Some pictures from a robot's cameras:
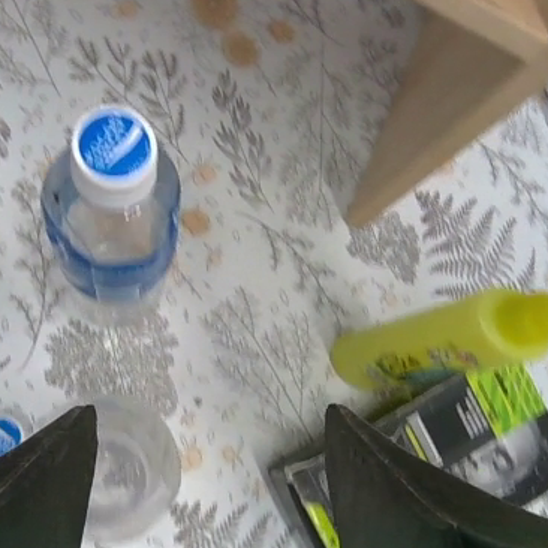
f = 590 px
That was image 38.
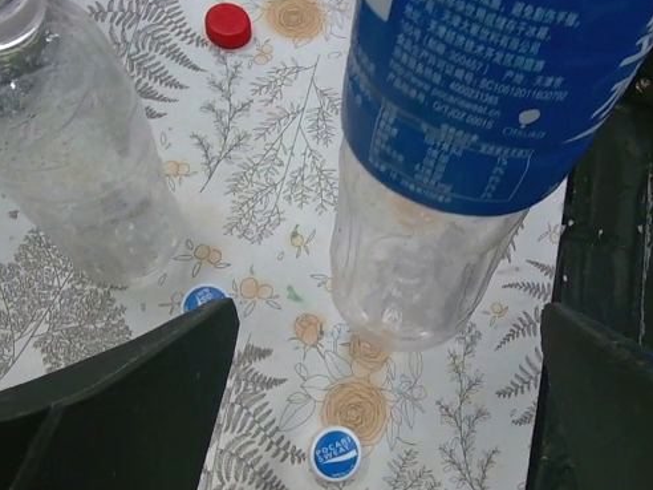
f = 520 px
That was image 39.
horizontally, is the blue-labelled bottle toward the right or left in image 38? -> Left.
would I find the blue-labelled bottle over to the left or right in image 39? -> Right.
